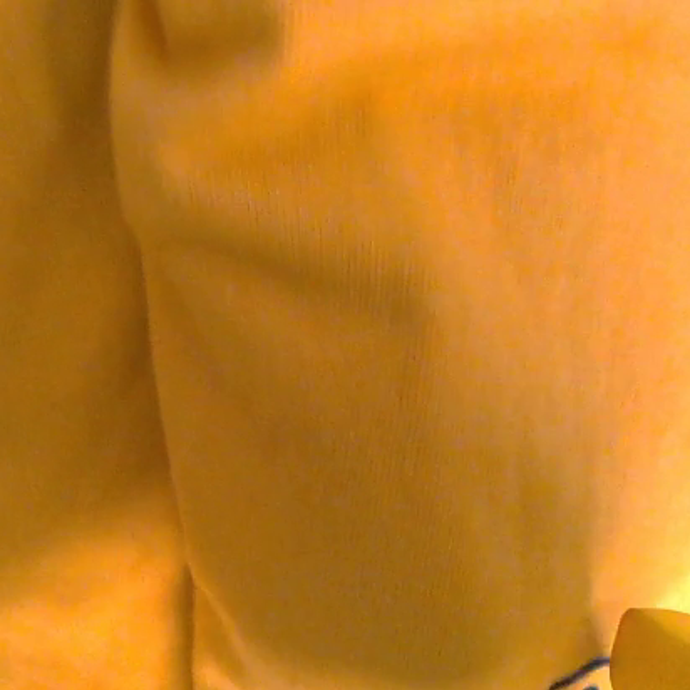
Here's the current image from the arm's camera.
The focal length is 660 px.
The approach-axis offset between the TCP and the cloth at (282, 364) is 0.6 cm.
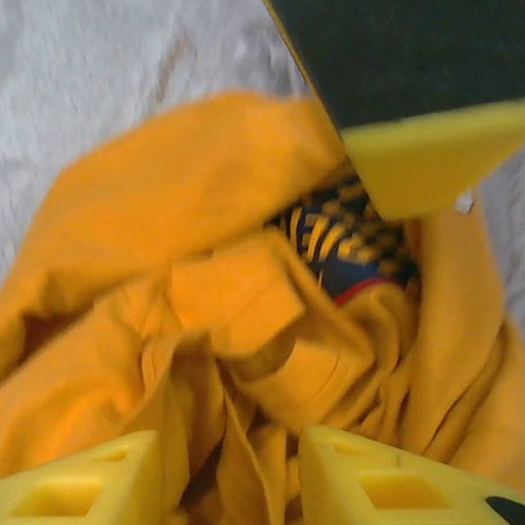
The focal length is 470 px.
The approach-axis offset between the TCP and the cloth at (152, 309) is 8.0 cm.
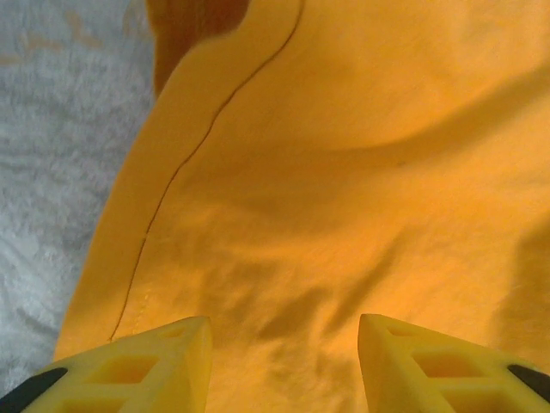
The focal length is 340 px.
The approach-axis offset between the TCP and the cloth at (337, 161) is 5.1 cm.
